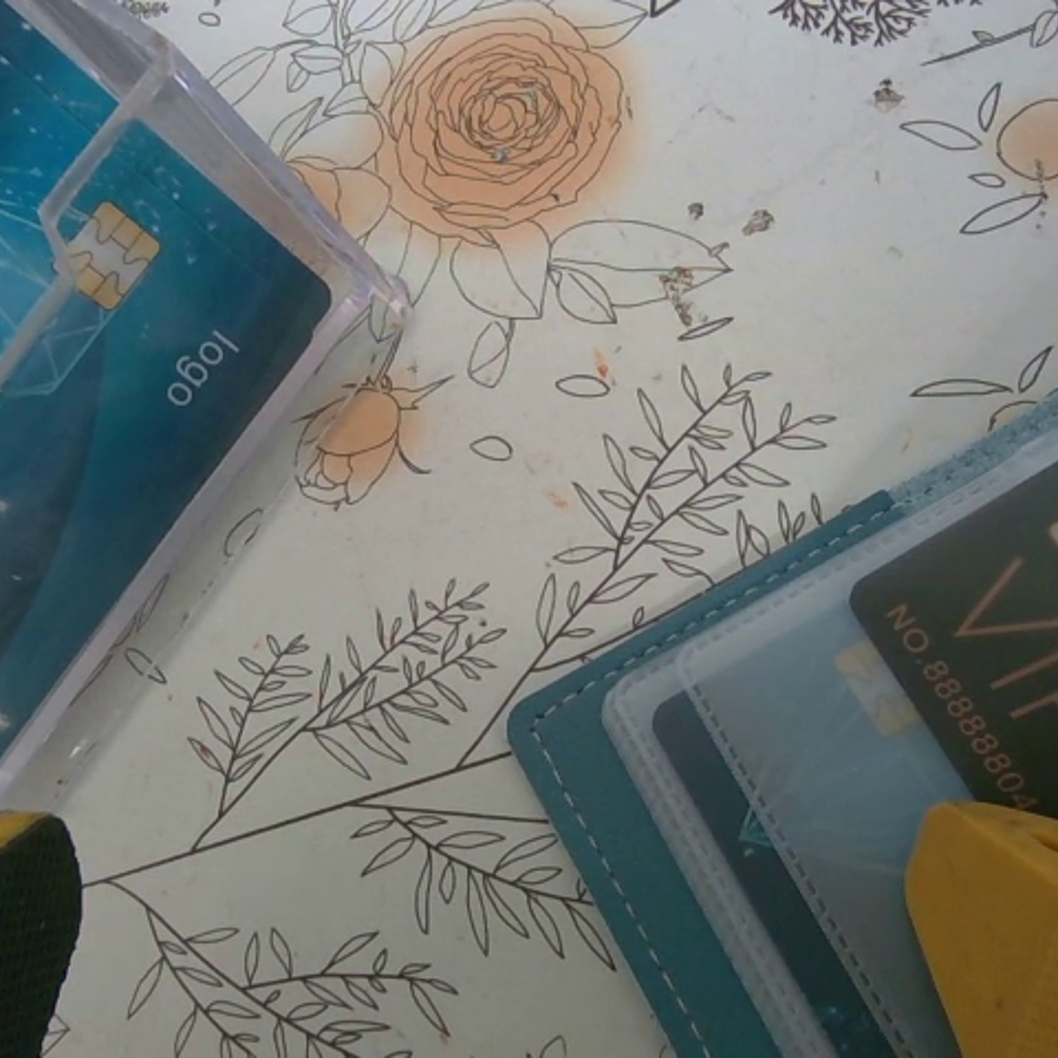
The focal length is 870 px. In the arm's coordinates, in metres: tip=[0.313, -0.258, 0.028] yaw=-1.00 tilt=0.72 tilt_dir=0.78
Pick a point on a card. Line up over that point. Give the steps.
Card: at (1028, 627)
Going straight down, the gripper lands at: (521, 835)
Offset right in the picture ≈ 0.060 m
Offset up in the picture ≈ 0.022 m
Picture right, in the arm's axes = (cos(yaw), sin(yaw)) = (cos(-1.00), sin(-1.00)) = (0.540, -0.841)
Picture up, in the arm's axes = (-sin(yaw), cos(yaw)) = (0.841, 0.540)
Move = offset right * picture right + offset up * picture up = 0.060 * (0.540, -0.841) + 0.022 * (0.841, 0.540) = (0.051, -0.039) m
New position = tip + move = (0.313, -0.258) + (0.051, -0.039) = (0.364, -0.297) m
Distance to move = sqrt(0.051^2 + (-0.039)^2) = 0.064 m
Lined up before moving (within 0.02 m)? 0.064 >= 0.02, so no
